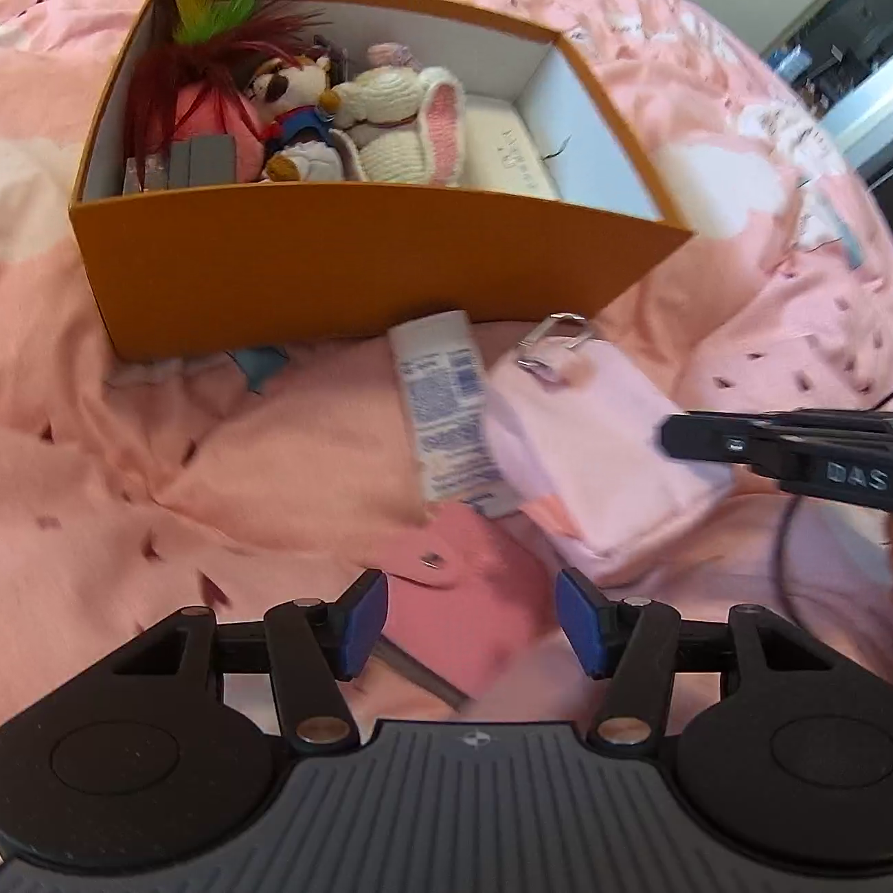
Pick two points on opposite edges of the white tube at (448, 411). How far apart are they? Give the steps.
True span ≈ 10.3 cm
Edges: (424, 317), (472, 506)
Span in the image = sqrt((472 - 424)^2 + (506 - 317)^2) = 195 px
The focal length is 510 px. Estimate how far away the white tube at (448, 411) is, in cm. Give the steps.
Depth = focal length * true span / span in the image = 510 * 10.3 / 195 = 26.9 cm
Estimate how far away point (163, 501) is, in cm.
22.4
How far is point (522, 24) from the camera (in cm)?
27.8
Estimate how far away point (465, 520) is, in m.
0.26
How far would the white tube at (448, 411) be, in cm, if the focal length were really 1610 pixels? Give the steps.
Depth = focal length * true span / span in the image = 1610 * 10.3 / 195 = 85.0 cm
